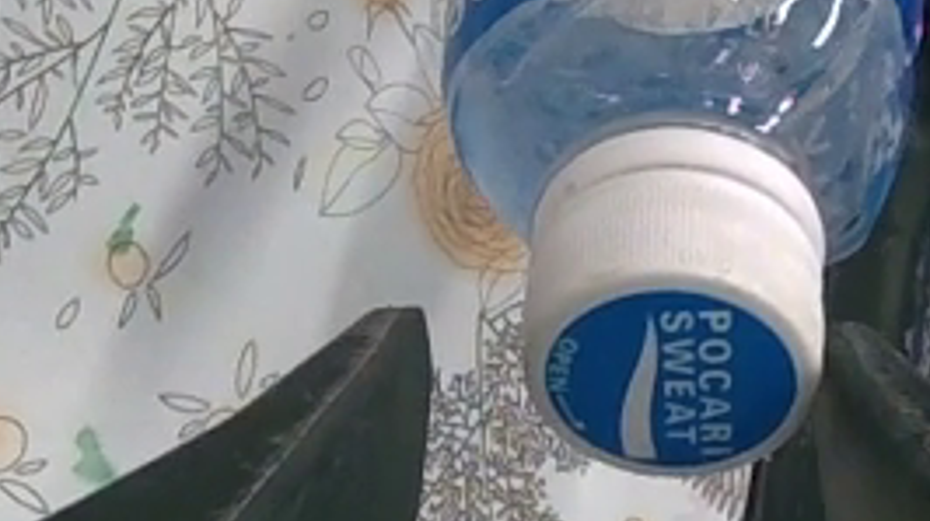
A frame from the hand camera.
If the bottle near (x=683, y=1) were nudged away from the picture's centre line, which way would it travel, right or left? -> right
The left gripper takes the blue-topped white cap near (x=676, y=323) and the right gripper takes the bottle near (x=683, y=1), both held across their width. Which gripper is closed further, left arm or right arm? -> left arm
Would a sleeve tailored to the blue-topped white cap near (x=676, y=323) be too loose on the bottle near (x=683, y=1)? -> no
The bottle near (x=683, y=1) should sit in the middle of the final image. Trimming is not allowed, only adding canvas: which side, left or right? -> right
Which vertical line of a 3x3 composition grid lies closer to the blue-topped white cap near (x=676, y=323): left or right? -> right
